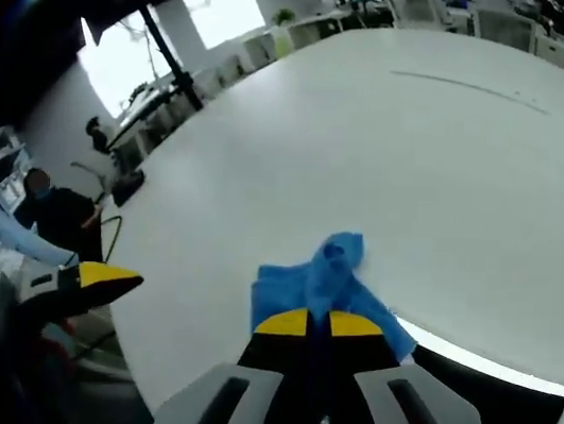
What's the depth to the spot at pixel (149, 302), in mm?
200mm
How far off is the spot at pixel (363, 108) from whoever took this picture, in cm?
26cm
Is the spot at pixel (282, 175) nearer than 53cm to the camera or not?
Yes
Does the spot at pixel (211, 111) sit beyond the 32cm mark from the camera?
Yes
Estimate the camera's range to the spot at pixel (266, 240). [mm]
190mm
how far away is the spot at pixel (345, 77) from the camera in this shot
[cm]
36cm
